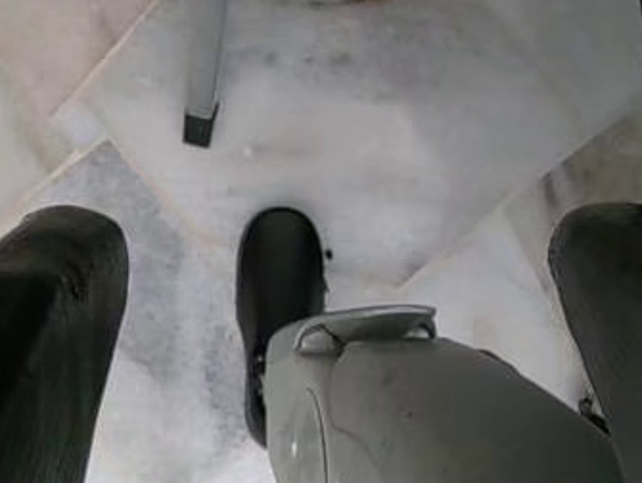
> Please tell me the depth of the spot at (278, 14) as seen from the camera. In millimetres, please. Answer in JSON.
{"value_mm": 617}
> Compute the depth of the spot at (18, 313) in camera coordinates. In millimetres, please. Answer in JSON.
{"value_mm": 69}
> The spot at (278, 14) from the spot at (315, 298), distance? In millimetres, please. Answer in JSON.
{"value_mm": 230}
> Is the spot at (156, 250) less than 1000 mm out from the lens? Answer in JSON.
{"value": true}
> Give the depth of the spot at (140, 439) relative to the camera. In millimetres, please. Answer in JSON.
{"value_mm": 633}
